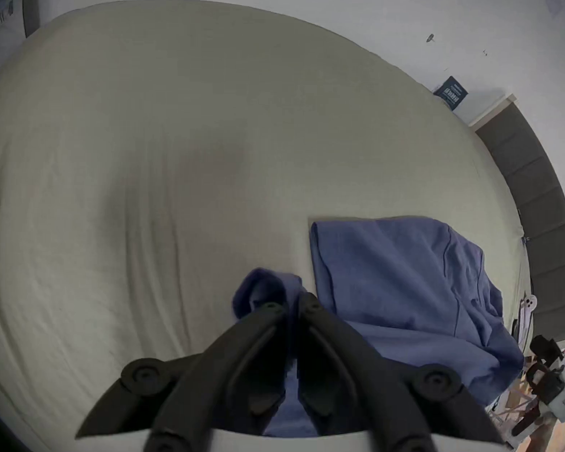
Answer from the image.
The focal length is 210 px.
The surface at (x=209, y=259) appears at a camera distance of 13.5 centimeters.
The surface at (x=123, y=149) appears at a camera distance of 13.2 centimeters.
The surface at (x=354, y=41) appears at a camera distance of 47.9 centimeters.
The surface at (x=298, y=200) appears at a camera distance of 17.4 centimeters.
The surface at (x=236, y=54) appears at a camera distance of 22.1 centimeters.
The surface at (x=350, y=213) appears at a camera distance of 18.9 centimeters.
